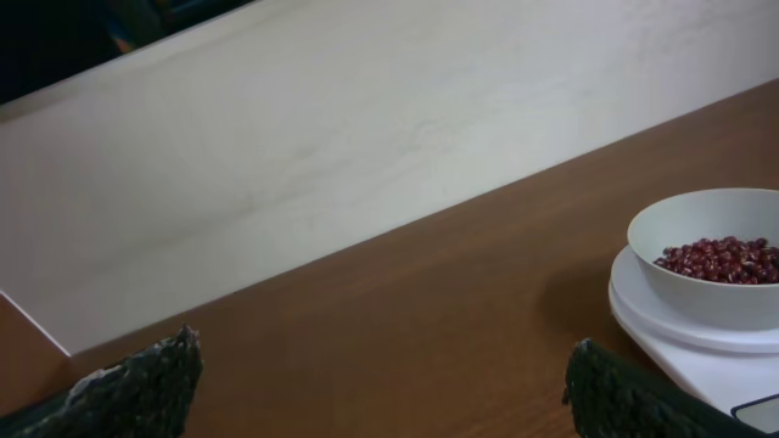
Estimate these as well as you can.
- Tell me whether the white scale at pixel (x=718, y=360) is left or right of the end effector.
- right
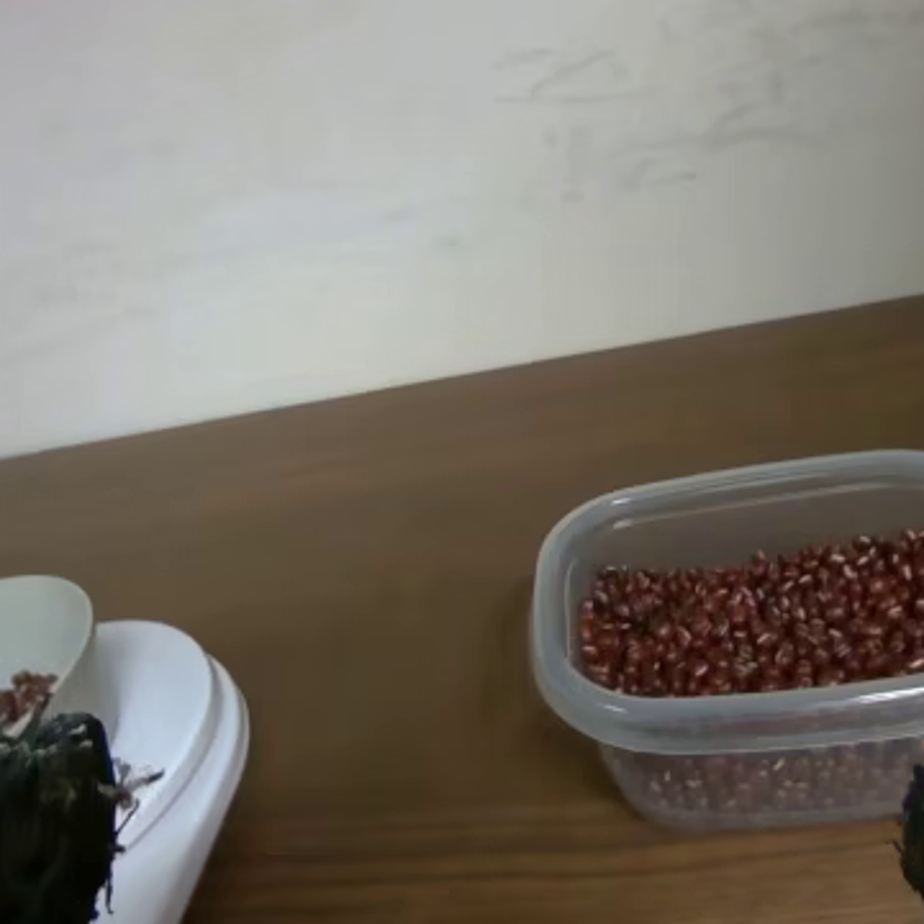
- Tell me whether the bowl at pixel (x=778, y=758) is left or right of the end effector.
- right
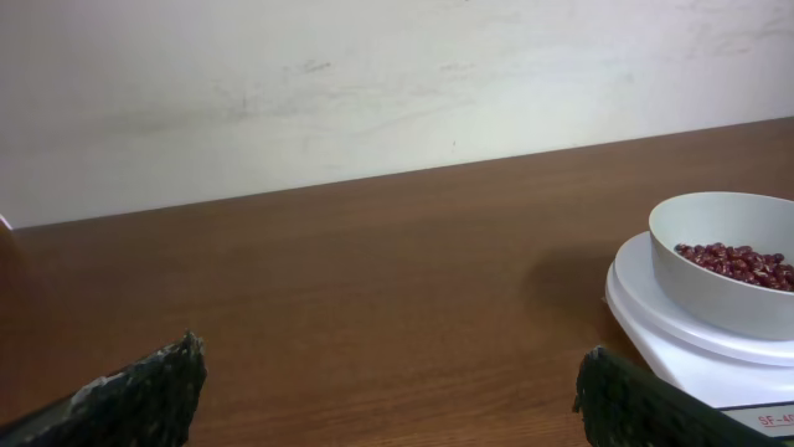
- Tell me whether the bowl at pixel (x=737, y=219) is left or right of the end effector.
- right
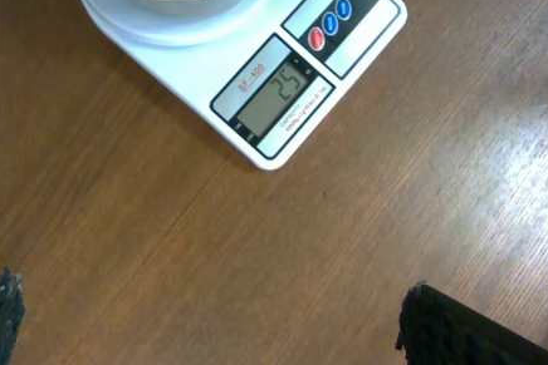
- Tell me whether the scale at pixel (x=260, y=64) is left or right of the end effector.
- right
